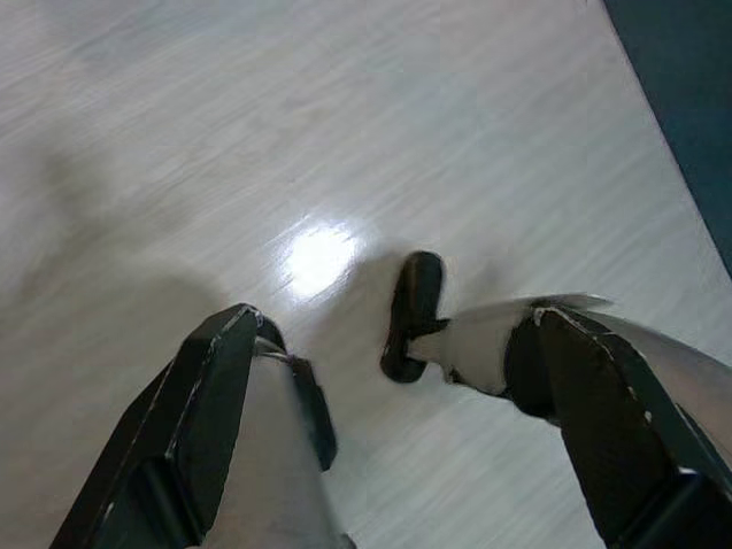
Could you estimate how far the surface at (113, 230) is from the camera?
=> 54.1 cm
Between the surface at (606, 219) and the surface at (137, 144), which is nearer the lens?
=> the surface at (137, 144)
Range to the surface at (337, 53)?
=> 58.7 cm
